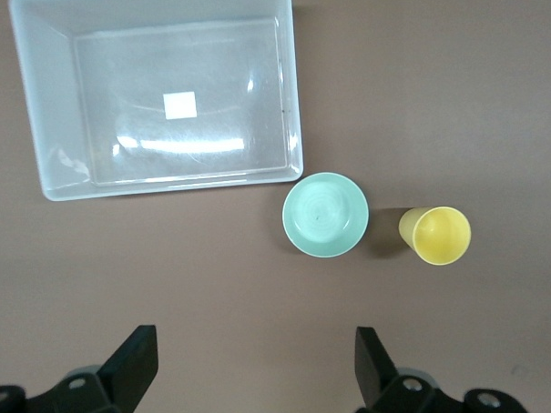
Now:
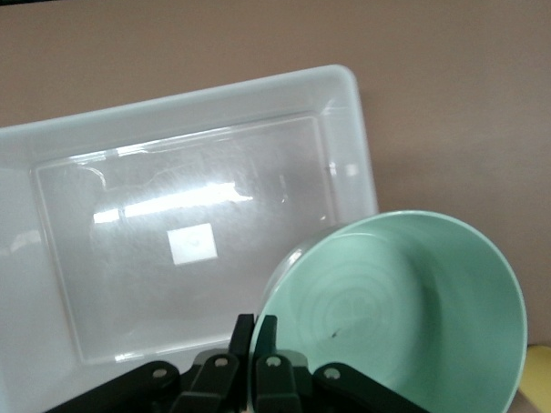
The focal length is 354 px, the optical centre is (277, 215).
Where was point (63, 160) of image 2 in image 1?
[94, 34]
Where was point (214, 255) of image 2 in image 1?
[195, 115]
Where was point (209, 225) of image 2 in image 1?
[193, 92]
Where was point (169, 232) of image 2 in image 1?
[164, 94]
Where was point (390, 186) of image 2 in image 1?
[325, 80]
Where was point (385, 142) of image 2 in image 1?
[325, 47]
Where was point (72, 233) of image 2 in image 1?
[96, 87]
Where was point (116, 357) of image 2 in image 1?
[118, 182]
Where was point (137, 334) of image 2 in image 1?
[135, 167]
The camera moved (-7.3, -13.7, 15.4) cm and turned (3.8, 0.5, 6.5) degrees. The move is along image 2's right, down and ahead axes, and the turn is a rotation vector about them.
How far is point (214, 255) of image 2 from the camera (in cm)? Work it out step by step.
In image 1: (195, 115)
Lens distortion: small
Without the rotation = (195, 115) rotated by (-3.8, -0.5, -6.5) degrees = (184, 150)
Parallax in y = 150 - 255 = -105 px
Pixels from centre = 150 - 215 = -65 px
Depth = (focal length * move down - pixels from centre * move ahead) / parallax = (354 * (-13.7) - (-65) * 15.4) / (-105) = (-4849.8 - (-1001)) / (-105) = -3848.8 / (-105) = 36.7 cm
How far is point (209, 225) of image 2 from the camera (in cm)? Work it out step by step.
In image 1: (193, 92)
Lens distortion: small
Without the rotation = (193, 92) rotated by (-3.8, -0.5, -6.5) degrees = (180, 128)
Parallax in y = 128 - 225 = -97 px
Pixels from centre = 128 - 215 = -87 px
Depth = (focal length * move down - pixels from centre * move ahead) / parallax = (354 * (-13.7) - (-87) * 15.4) / (-97) = (-4849.8 - (-1339.8)) / (-97) = -3510 / (-97) = 36.2 cm
